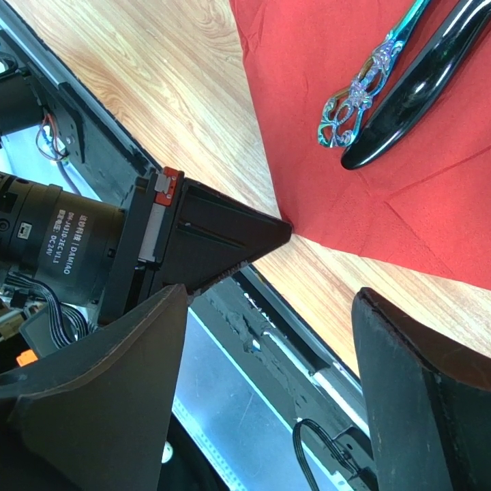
(1) As the camera sees it, are both 'the gripper isn't right of the black-handled knife near 418,87' and 'the black-handled knife near 418,87 isn't left of the gripper' true?
Solution: yes
(2) I want a half-size crop that includes the black-handled knife near 418,87. Which half do I discard, left or right?
Solution: left
